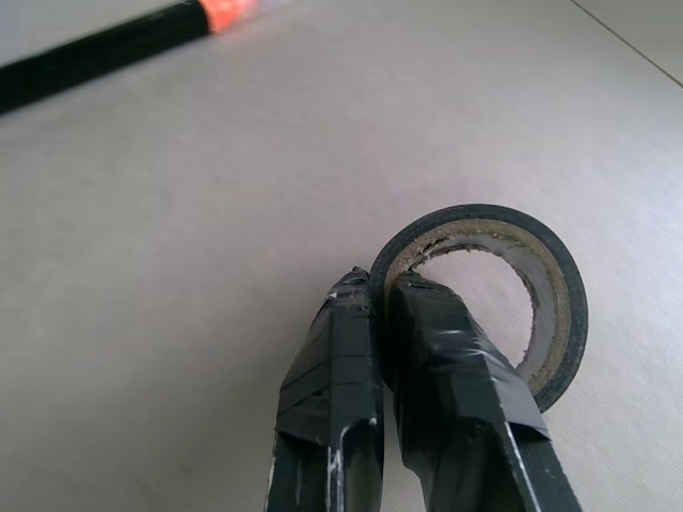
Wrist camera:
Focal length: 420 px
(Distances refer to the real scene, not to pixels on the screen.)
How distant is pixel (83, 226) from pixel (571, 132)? 6.4 inches
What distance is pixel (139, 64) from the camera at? 5.4 inches
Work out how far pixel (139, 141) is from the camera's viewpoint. 4.9 inches
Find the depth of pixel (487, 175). 5.4 inches
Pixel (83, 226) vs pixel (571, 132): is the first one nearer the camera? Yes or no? Yes
